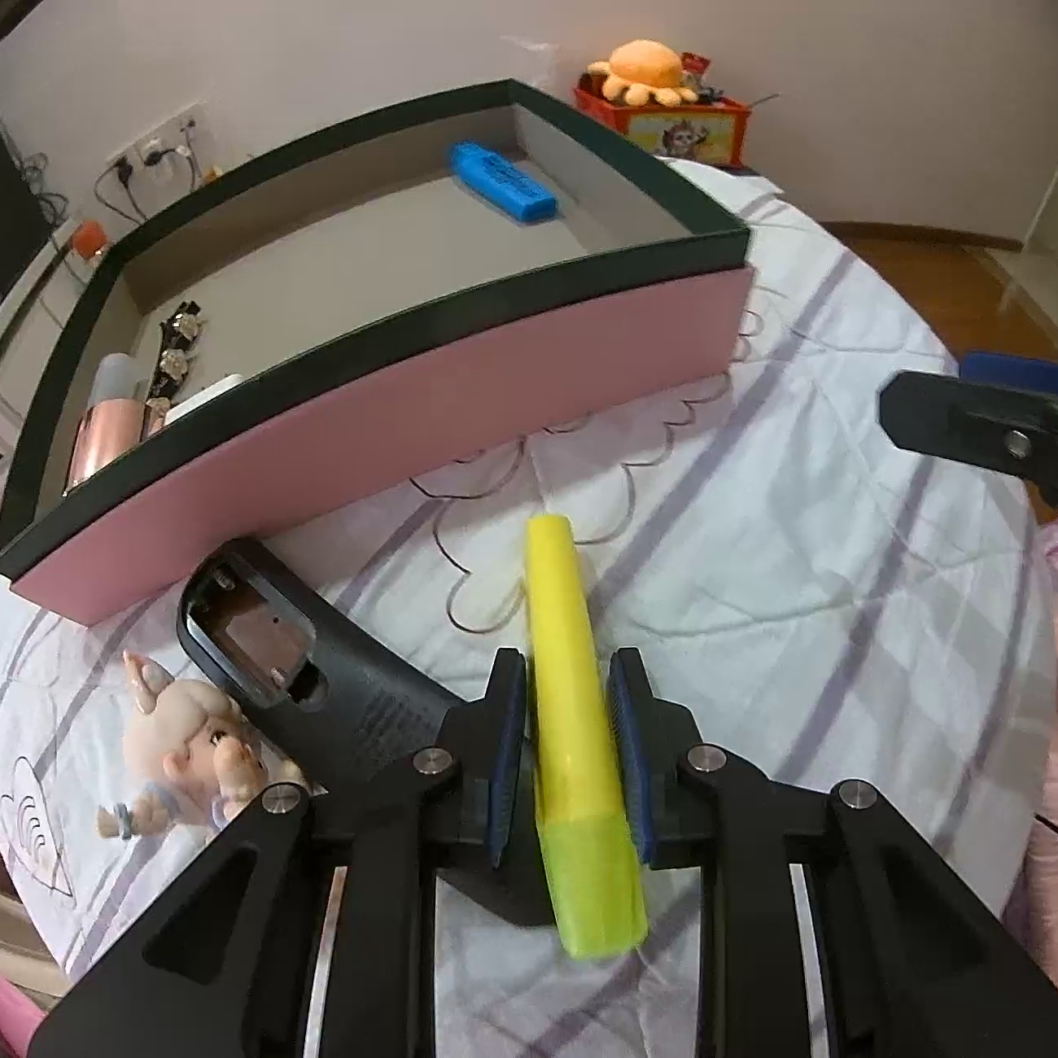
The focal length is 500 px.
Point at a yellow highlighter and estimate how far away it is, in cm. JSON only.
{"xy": [589, 857], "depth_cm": 7.7}
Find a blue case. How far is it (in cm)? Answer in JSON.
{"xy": [476, 167], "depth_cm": 21.9}
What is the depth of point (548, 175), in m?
0.228
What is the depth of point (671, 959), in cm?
8.9
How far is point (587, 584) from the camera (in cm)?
13.5
